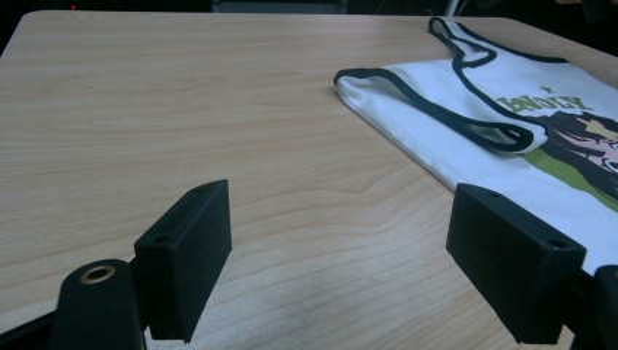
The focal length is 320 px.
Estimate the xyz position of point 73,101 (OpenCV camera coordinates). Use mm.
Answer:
(-163, -51, 218)

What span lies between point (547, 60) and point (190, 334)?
511 mm

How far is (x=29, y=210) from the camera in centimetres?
14.5

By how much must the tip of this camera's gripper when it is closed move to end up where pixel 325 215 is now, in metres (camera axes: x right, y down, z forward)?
(-0.001, 0.015, 0.054)

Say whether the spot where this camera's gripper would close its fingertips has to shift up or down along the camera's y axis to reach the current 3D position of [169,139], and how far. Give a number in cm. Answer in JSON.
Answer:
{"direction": "up", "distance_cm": 2.9}

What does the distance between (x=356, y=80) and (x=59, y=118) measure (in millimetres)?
218

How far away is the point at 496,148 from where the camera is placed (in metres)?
0.227

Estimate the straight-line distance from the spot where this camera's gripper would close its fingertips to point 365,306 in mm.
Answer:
53

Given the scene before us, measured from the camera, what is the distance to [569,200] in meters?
0.198

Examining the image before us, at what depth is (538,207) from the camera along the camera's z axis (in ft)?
0.622

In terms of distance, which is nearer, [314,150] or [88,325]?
[88,325]

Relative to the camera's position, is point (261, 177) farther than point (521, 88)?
No

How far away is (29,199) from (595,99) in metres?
0.498

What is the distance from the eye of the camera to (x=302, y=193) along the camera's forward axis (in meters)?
0.177

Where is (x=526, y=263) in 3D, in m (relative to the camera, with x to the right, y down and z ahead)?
(0.049, 0.020, 0.069)

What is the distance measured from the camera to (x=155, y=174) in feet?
0.571

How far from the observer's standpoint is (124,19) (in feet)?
1.163

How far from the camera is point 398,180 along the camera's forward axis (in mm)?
197

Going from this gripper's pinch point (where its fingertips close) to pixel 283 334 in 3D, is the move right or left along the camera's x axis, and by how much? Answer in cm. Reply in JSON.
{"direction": "left", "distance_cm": 2.0}

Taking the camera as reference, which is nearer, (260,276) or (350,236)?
(260,276)

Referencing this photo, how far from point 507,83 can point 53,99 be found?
0.420 metres

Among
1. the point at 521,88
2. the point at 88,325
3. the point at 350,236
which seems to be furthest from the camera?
the point at 521,88

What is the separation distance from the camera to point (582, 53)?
1.654 ft

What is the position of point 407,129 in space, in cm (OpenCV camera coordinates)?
(7.6, -3.5, 23.9)

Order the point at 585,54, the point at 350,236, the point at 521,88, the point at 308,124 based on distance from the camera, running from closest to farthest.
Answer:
the point at 350,236 < the point at 308,124 < the point at 521,88 < the point at 585,54

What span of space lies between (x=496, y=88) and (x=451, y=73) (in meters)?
0.058

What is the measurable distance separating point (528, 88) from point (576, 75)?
98mm
